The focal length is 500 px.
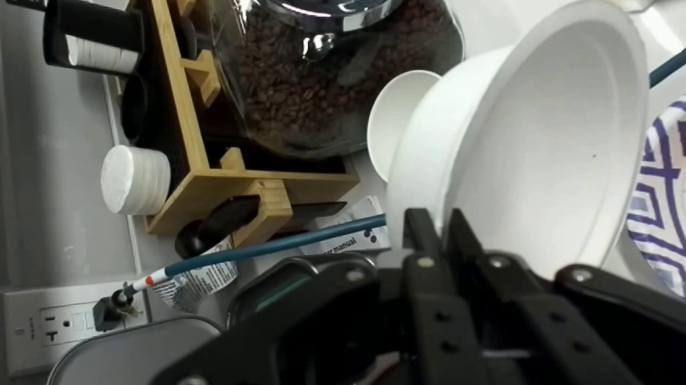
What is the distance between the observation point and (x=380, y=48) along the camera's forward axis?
0.38 meters

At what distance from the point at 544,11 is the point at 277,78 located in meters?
0.23

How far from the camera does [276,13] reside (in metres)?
0.35

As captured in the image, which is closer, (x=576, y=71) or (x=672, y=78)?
(x=576, y=71)

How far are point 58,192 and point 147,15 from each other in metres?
0.20

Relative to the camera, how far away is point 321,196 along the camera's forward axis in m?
0.54

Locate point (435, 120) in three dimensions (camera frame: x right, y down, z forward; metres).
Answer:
(0.032, -0.025, 0.173)

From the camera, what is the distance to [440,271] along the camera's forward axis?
124 millimetres

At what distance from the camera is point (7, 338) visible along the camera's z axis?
1.288ft

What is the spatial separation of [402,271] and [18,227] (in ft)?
1.43

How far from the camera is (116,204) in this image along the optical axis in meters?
0.44

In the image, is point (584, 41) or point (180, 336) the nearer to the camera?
point (584, 41)

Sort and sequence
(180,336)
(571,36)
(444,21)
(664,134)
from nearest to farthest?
(571,36) → (664,134) → (180,336) → (444,21)

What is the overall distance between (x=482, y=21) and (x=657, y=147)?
193 mm

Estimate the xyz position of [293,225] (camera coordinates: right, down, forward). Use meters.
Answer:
(-0.054, 0.036, 0.543)

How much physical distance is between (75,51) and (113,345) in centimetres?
29.7

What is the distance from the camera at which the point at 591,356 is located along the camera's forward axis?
86 millimetres

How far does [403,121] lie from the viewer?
39.7 cm

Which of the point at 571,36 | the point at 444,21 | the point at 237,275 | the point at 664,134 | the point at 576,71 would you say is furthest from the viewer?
the point at 237,275

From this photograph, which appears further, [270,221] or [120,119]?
[120,119]

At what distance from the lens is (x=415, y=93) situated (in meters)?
0.37

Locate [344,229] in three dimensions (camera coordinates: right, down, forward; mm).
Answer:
(1, 26, 344)

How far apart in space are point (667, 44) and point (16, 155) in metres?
0.55
